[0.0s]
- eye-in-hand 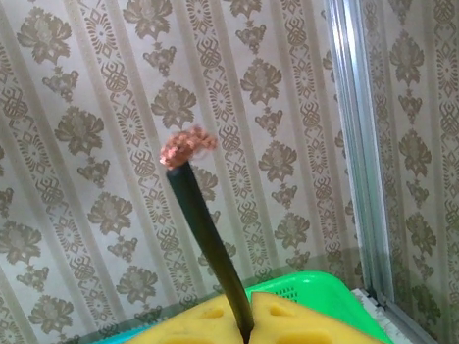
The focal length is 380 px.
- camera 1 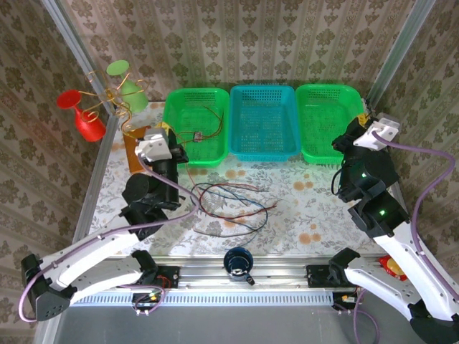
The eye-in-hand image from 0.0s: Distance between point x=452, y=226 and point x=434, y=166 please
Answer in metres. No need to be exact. 0.09
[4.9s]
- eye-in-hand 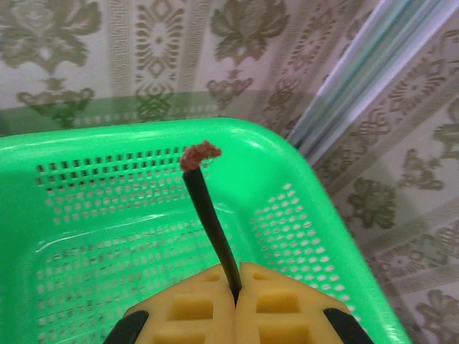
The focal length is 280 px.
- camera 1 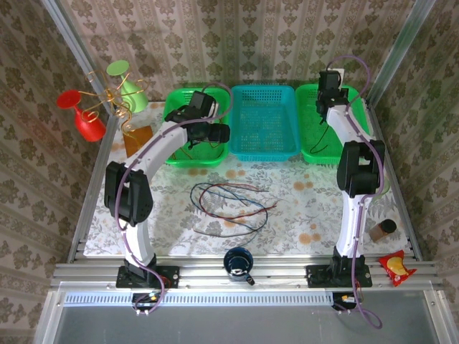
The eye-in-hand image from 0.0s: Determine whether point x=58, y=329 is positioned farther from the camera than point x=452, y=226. yes
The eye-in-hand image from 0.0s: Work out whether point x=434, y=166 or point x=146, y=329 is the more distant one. point x=146, y=329
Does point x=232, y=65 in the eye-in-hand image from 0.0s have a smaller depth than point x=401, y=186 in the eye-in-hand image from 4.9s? no
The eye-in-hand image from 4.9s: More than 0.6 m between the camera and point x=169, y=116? no
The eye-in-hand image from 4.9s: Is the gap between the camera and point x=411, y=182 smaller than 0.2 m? no
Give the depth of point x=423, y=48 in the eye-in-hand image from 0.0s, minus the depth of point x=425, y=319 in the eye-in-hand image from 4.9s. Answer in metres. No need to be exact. 0.16
